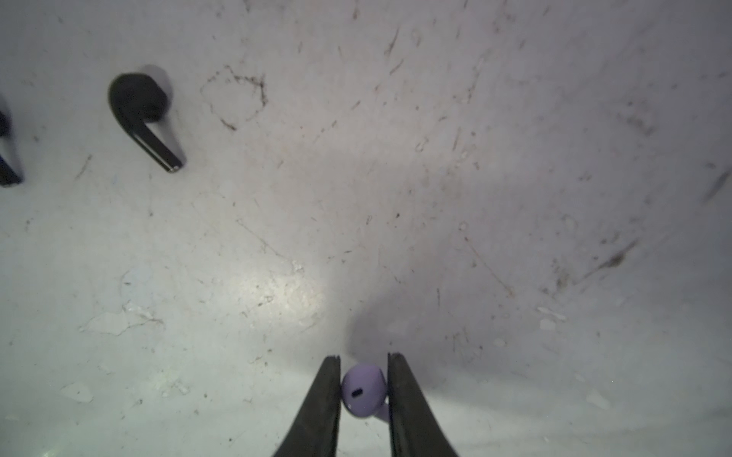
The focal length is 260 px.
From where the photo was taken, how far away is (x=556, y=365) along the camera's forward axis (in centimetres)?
9.9

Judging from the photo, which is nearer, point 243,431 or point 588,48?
point 588,48

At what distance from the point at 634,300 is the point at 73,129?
22.3 centimetres

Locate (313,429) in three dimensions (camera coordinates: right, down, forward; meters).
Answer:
(-0.012, 0.047, 0.062)

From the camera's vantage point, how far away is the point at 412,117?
0.09 meters

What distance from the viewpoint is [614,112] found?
0.08 metres

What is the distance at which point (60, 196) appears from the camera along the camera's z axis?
0.11 m

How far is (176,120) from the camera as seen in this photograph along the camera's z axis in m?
0.10

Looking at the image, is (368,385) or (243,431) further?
(243,431)

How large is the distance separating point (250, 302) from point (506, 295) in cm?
10.1

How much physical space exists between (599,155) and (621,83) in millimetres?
21

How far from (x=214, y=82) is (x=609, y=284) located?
15.9 cm

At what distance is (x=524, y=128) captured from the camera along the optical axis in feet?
0.28

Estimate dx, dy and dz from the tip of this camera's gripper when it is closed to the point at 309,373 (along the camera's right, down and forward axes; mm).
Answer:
(-21, 11, 16)

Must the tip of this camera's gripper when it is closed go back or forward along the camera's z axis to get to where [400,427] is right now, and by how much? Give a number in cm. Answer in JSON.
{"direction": "back", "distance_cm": 2.7}

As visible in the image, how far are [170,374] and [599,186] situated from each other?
187 mm

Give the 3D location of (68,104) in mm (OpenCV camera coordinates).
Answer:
(-116, -43, 101)

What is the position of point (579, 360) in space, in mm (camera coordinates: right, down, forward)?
(83, 50, 97)

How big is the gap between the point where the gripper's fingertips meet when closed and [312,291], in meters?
0.03

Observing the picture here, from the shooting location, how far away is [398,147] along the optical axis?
9.2 centimetres

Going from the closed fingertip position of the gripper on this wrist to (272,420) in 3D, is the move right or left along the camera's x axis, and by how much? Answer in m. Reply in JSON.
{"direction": "left", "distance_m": 0.039}

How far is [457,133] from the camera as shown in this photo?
0.09 metres

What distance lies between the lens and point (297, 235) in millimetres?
100

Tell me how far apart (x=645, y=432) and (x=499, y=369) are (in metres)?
0.06

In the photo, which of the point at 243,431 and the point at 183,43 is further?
the point at 243,431
